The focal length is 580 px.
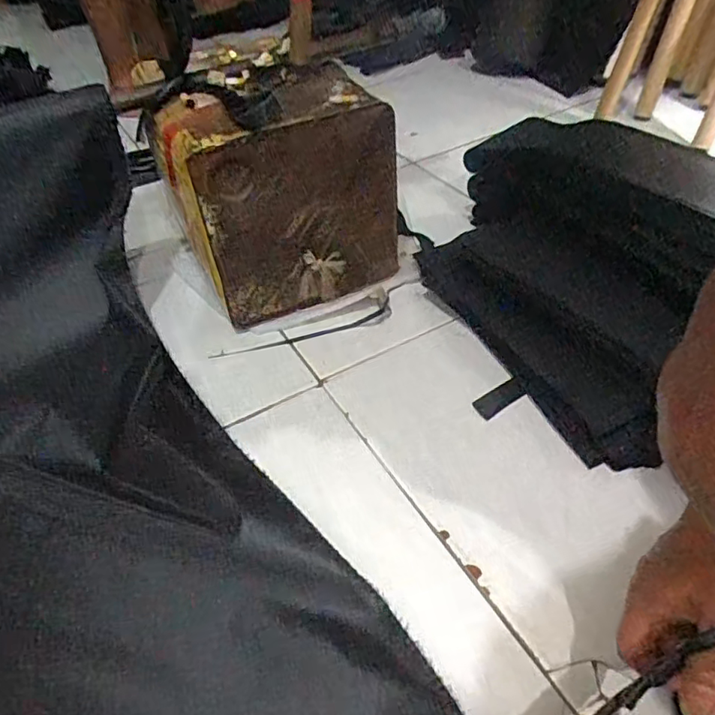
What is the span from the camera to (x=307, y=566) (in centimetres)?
47.7

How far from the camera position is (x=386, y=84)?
1188 mm

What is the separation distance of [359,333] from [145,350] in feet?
0.81

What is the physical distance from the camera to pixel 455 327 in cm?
69.7

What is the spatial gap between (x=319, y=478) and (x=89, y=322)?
12.65 inches

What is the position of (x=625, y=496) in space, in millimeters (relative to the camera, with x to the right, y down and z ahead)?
(238, 123, 512)

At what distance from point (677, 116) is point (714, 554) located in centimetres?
104.5

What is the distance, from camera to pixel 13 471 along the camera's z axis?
20.48 inches

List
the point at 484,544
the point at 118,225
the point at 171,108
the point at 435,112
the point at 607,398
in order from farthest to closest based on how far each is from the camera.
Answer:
1. the point at 435,112
2. the point at 118,225
3. the point at 171,108
4. the point at 607,398
5. the point at 484,544

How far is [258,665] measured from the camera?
42.7 centimetres

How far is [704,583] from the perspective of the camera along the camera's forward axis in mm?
346

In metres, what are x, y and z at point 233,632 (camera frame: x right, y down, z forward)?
(-0.095, 0.212, 0.444)

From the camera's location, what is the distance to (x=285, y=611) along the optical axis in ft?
1.49

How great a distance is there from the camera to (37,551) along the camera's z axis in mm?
477

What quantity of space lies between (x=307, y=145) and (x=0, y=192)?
0.31 m

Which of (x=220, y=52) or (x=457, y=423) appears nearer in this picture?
(x=457, y=423)

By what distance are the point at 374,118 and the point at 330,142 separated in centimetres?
5.8

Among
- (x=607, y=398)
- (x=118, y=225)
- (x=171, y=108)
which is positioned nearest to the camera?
(x=607, y=398)

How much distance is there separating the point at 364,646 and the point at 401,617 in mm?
35

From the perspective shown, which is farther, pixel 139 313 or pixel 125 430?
pixel 139 313

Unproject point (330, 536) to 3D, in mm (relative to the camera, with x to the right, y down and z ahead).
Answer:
(-23, 155, 498)

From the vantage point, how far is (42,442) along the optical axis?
542 mm
